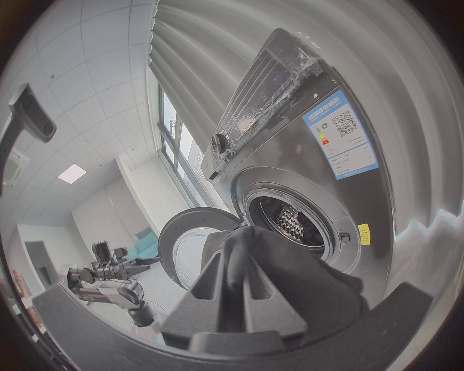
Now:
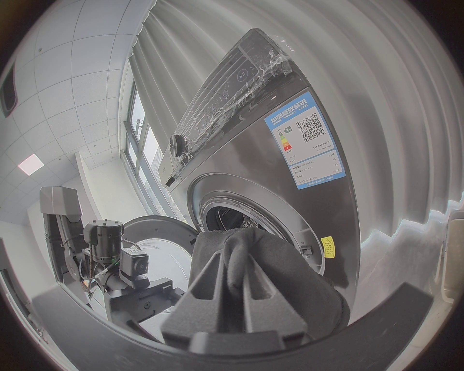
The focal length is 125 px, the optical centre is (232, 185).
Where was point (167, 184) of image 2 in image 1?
[210, 178]
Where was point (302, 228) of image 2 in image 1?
[341, 216]
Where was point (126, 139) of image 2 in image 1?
[161, 139]
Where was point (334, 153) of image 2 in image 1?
[367, 146]
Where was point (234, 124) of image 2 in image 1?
[275, 123]
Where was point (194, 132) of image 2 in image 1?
[235, 131]
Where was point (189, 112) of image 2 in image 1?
[228, 113]
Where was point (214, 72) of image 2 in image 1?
[248, 75]
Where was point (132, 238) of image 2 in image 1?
[181, 228]
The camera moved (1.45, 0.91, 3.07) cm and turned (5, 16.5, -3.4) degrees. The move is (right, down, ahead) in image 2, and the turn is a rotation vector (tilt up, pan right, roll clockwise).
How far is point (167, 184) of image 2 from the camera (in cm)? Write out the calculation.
In image 1: (210, 178)
Lens distortion: too large to triangulate
Depth by eye ≈ 47.4 cm
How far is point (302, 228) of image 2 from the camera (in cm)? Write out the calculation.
In image 1: (341, 216)
Lens distortion: too large to triangulate
Depth by eye ≈ 19.4 cm
